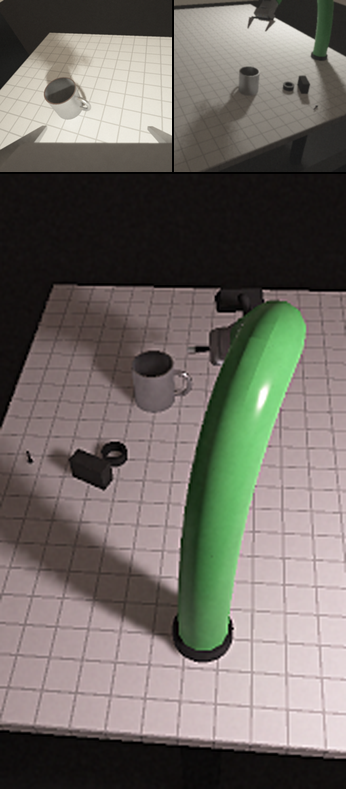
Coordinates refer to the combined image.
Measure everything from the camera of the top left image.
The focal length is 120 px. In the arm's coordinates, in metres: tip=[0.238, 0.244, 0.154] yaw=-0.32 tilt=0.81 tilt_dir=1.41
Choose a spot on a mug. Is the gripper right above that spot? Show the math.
Mug: pixel (61, 94)
Where the gripper would land if lowered straight down: (105, 156)
Offset right in the image: about -0.117 m
Offset up in the image: about 0.162 m
Image right, in the arm's axes = (cos(yaw), sin(yaw)) = (cos(-0.32), sin(-0.32)) = (0.949, -0.315)
Image up, in the arm's axes = (-sin(yaw), cos(yaw)) = (0.315, 0.949)
Move = offset right * image right + offset up * image up = -0.117 * (0.949, -0.315) + 0.162 * (0.315, 0.949) = (-0.060, 0.191) m
Target = tip + move = (0.238, 0.244) + (-0.060, 0.191) = (0.178, 0.435) m
Length of the move = sqrt((-0.060)^2 + 0.191^2) = 0.200 m
Lined up (within 0.02 m)? 0.200 >= 0.02, so no
